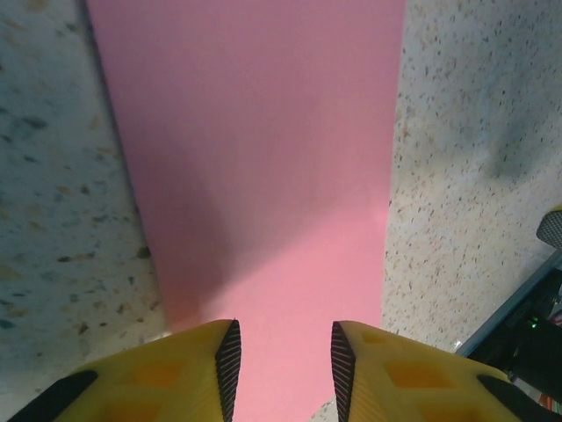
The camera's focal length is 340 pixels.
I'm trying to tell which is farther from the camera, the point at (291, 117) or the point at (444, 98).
the point at (444, 98)
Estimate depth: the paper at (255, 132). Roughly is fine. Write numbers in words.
ninety-three millimetres
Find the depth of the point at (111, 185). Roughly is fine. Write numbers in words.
seventy-five millimetres
